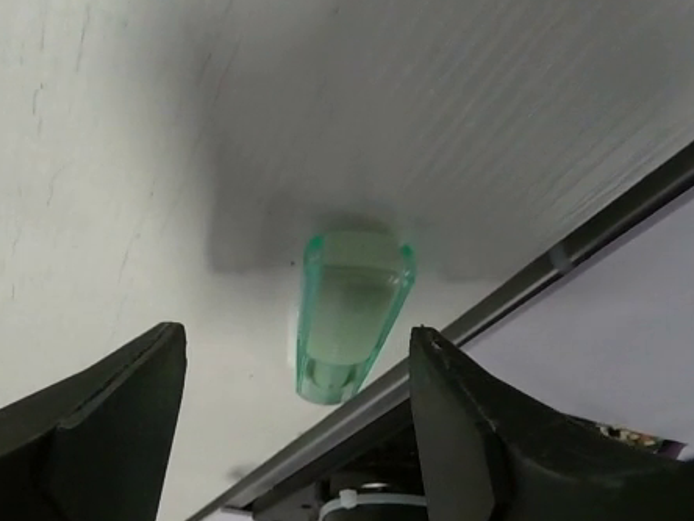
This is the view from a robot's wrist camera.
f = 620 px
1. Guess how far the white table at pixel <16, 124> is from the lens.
about 0.12 m
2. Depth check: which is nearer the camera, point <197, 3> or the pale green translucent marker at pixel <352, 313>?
point <197, 3>
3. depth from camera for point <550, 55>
about 0.11 m
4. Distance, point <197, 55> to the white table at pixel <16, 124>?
about 0.04 m
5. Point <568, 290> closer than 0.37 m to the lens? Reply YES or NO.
YES
